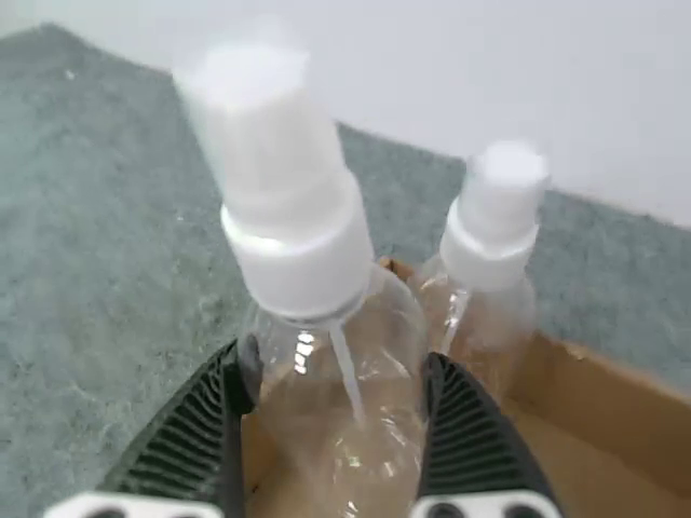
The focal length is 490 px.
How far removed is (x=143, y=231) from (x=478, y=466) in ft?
0.89

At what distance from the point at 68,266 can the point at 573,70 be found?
312 millimetres

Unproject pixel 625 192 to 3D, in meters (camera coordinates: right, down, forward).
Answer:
(0.170, -0.042, 0.309)

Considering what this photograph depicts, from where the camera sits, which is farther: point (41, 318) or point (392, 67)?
point (392, 67)

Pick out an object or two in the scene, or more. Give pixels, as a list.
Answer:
- capped bottle [324, 324]

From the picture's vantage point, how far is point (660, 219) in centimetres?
30.8

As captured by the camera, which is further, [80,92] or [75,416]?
[80,92]

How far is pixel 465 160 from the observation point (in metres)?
0.35

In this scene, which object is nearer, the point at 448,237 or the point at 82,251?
the point at 448,237

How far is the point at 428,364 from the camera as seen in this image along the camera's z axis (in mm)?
118

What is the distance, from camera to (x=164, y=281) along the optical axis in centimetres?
27.4

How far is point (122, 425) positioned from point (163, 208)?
0.483 ft

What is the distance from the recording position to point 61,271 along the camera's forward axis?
27.9cm

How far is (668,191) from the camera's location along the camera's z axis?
0.30 meters

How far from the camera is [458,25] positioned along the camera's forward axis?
292 millimetres

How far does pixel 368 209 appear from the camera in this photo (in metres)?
0.31

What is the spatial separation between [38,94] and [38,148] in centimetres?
8.7

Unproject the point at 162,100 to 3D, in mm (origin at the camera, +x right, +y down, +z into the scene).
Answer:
(-162, -133, 410)
